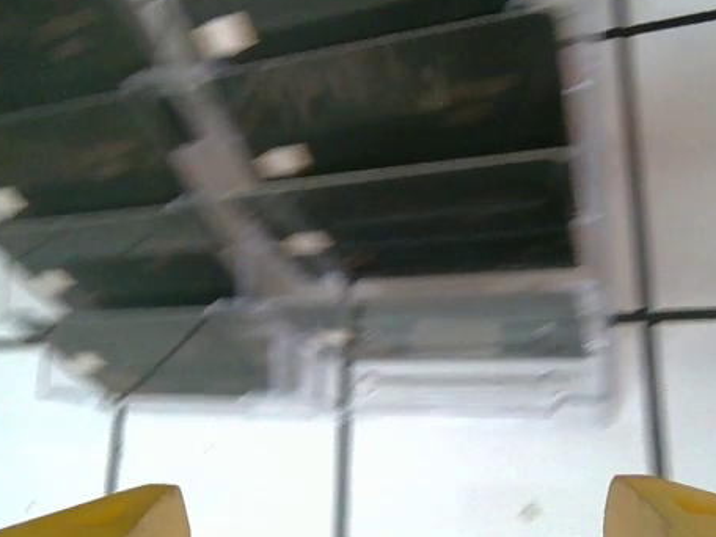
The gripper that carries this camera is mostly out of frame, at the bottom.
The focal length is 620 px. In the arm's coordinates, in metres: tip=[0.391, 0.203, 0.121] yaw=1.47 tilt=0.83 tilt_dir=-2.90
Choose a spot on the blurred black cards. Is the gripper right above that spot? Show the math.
Blurred black cards: pixel (396, 96)
Going straight down, the gripper lands at: (516, 495)
Gap right in the picture: about -0.006 m
Gap up in the picture: about 0.089 m
Picture right, in the arm's axes = (cos(yaw), sin(yaw)) = (cos(1.47), sin(1.47)) = (0.101, 0.995)
Picture up, in the arm's axes = (-sin(yaw), cos(yaw)) = (-0.995, 0.101)
Move = gap right * picture right + gap up * picture up = -0.006 * (0.101, 0.995) + 0.089 * (-0.995, 0.101) = (-0.089, 0.003) m
New position = tip + move = (0.391, 0.203) + (-0.089, 0.003) = (0.302, 0.206) m
Distance to move = sqrt((-0.089)^2 + 0.003^2) = 0.089 m
Lined up (within 0.02 m)? 0.089 >= 0.02, so no
